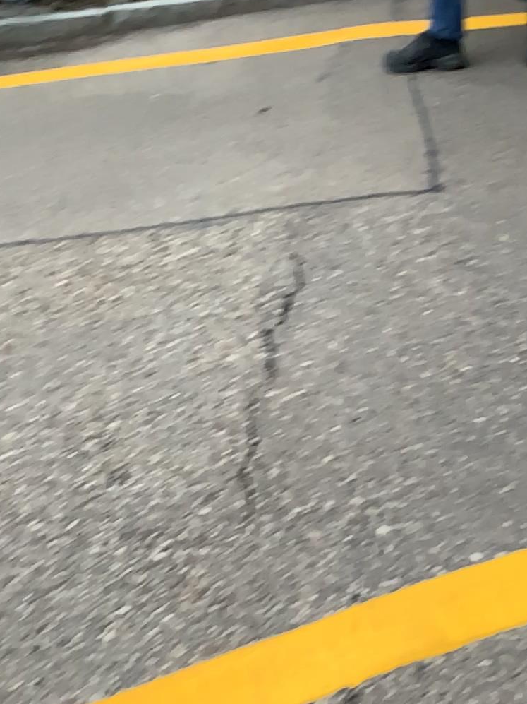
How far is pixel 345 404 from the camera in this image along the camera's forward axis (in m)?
2.29

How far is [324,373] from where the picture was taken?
239cm

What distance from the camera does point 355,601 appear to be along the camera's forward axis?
5.96ft

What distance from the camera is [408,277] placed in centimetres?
271

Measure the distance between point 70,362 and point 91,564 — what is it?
2.35ft

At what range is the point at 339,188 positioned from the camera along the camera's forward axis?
3.24m

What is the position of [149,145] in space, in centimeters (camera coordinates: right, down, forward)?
(-38, -69, 384)

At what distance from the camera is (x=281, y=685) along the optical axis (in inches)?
66.3

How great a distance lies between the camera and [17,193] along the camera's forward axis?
3.64 metres

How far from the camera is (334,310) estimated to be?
8.60 feet

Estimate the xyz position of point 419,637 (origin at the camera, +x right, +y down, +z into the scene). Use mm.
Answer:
(243, 447, 1718)

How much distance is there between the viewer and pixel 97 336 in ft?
8.87

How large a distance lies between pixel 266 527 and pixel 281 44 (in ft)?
10.00

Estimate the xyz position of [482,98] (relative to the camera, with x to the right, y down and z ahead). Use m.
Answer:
(0.73, -0.85, 3.73)
